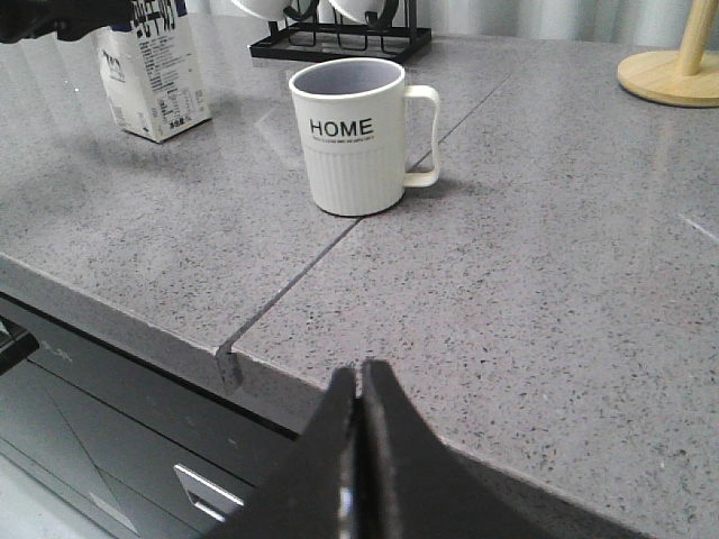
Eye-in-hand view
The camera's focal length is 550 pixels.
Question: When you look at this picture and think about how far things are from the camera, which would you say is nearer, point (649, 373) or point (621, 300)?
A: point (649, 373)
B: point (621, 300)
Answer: A

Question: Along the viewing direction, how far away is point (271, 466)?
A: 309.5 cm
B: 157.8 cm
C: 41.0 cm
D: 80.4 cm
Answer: C

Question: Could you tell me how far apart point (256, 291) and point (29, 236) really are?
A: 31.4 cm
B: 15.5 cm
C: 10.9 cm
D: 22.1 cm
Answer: D

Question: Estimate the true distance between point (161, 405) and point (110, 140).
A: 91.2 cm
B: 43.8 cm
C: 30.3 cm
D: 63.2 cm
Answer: C

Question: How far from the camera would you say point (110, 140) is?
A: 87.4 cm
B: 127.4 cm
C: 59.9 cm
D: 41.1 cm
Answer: C

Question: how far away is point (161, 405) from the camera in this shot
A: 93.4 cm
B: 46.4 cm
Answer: B

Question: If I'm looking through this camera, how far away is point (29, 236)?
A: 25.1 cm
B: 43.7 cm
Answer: B

